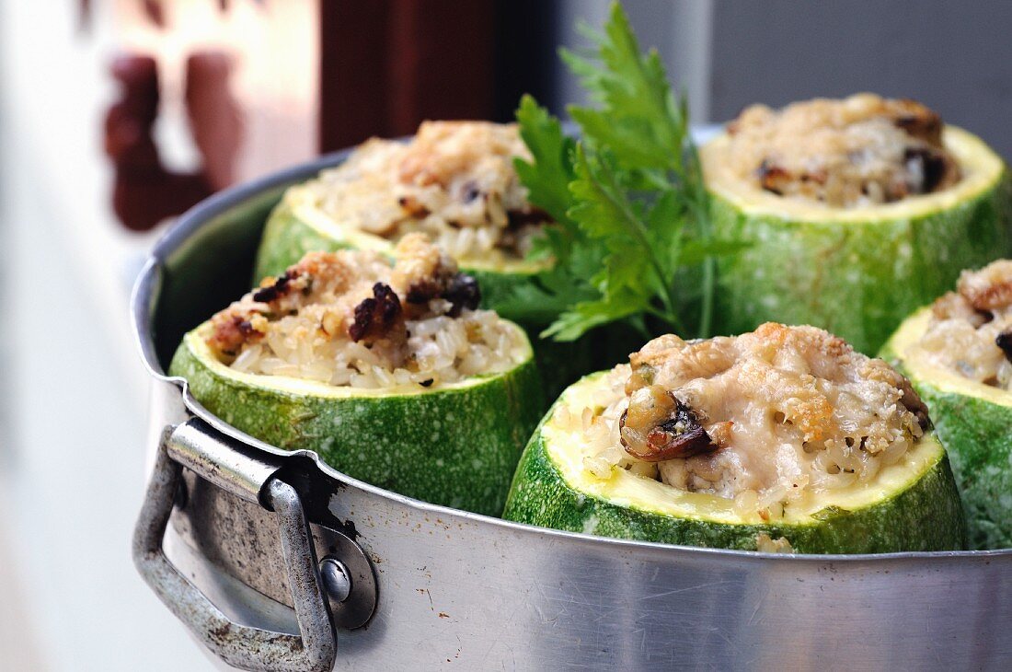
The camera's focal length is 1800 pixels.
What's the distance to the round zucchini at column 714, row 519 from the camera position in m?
0.312 m from the camera.

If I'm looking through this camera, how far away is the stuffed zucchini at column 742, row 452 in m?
The camera is 0.323 m from the stuffed zucchini at column 742, row 452.

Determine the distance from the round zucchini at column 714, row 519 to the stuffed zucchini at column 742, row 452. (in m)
~0.017 m

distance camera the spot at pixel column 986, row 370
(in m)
Depth: 0.364 m.

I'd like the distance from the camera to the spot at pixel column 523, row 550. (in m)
0.298 m, roughly.

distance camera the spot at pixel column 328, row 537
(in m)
Somewhere near 0.320 m.

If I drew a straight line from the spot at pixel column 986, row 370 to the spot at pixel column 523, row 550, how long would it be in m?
Estimated: 0.118 m.

